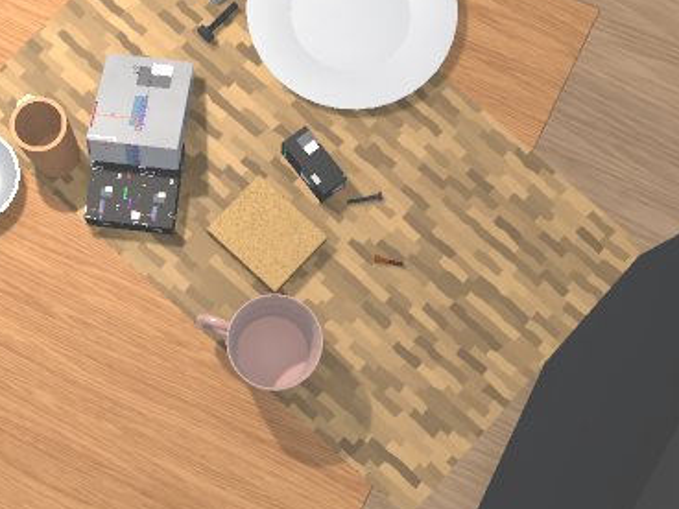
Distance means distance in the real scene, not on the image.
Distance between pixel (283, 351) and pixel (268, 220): 13.3 cm
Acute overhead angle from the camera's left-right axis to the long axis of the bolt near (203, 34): 47°
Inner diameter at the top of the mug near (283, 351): 8.7 cm
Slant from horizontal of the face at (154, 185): 0°
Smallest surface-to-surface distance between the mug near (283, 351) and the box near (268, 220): 1.8 cm
